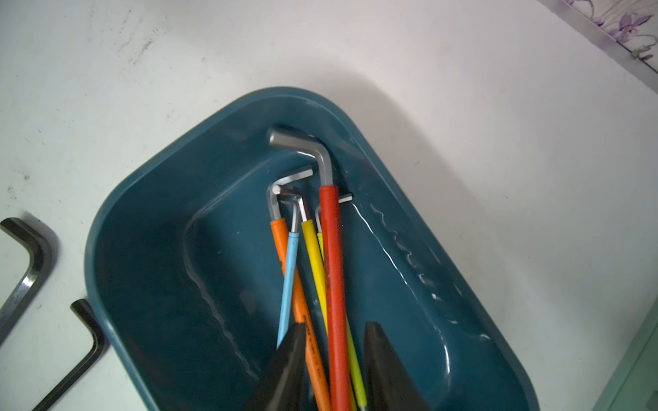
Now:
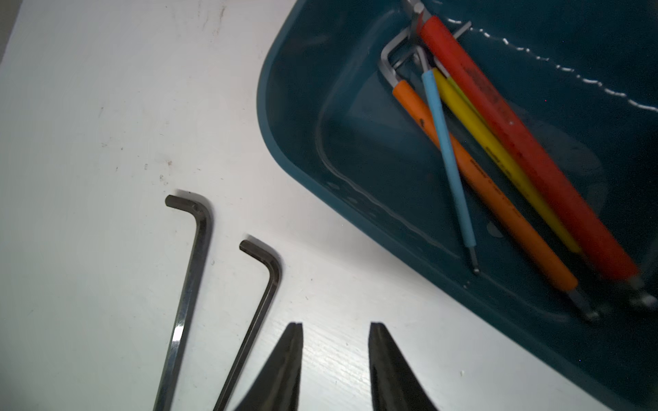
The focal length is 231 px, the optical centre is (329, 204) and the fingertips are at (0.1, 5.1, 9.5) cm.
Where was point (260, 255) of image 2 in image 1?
[88, 323]
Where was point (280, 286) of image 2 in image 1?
[102, 357]
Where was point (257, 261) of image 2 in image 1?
[84, 326]
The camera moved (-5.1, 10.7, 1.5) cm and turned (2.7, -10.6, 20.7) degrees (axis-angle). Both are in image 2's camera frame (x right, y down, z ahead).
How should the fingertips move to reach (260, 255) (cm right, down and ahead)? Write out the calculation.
In image 1: (88, 323)
Lens distortion: small
Corrected for the turn = (88, 323) rotated by (-2.7, 10.6, -20.7) degrees = (207, 382)
Shift in y = 382 - 255 = 127 px
Pixels from centre = 382 - 204 = 178 px
Depth = (focal length * move down - pixels from centre * move ahead) / shift = (231 * 10.7 - 178 * 1.5) / 127 = (2471.7 - 267) / 127 = 2204.7 / 127 = 17.4 cm
Right of the camera: about -5.2 cm
Down from the camera: about 3.6 cm
From the fingertips = (right, down, depth) - fingertips = (-5.2, 3.6, 17.4) - (0.1, 5.1, 9.5) = (-5.3, -1.5, 7.9) cm
Between the fingers? no
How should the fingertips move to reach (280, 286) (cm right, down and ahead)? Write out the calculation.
In image 1: (102, 357)
Lens distortion: small
Corrected for the turn = (102, 357) rotated by (-2.7, 10.6, -20.7) degrees = (227, 410)
Shift in y = 410 - 286 = 124 px
Pixels from centre = 410 - 204 = 206 px
Depth = (focal length * move down - pixels from centre * move ahead) / shift = (231 * 10.7 - 206 * 1.5) / 124 = (2471.7 - 309) / 124 = 2162.7 / 124 = 17.4 cm
Right of the camera: about -3.7 cm
Down from the camera: about 5.8 cm
From the fingertips = (right, down, depth) - fingertips = (-3.7, 5.8, 17.4) - (0.1, 5.1, 9.5) = (-3.8, 0.7, 7.9) cm
Between the fingers? no
